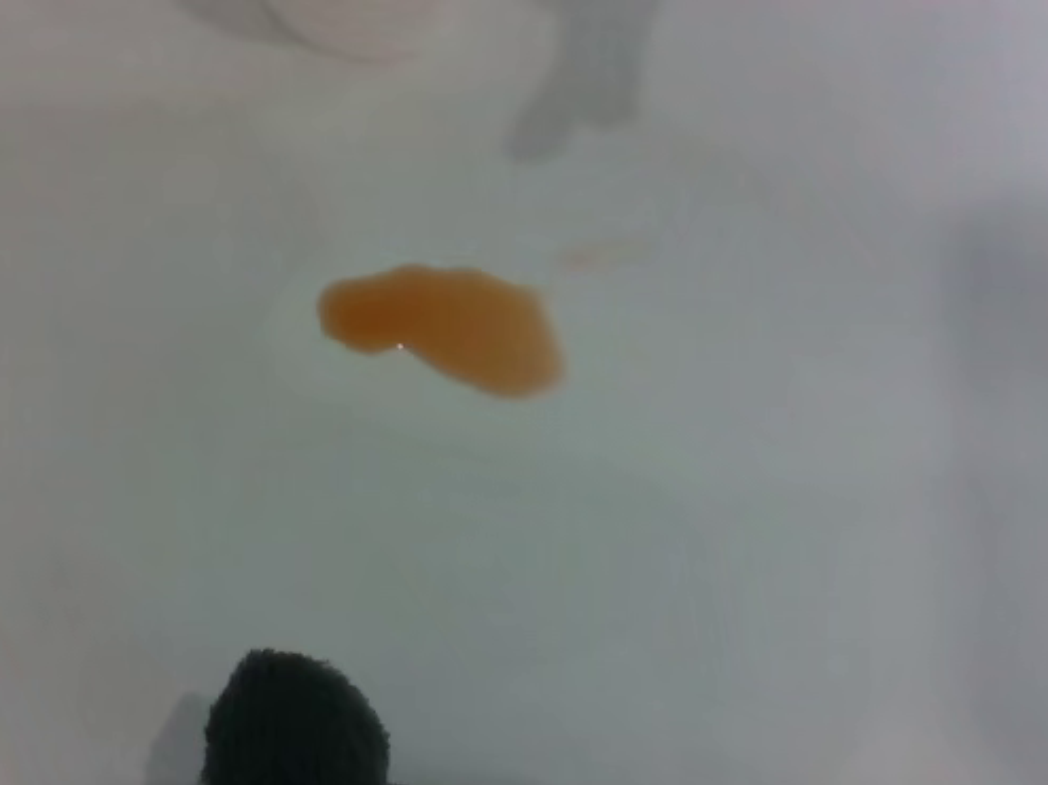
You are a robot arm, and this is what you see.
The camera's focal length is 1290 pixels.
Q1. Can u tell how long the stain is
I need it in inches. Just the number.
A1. 2.1

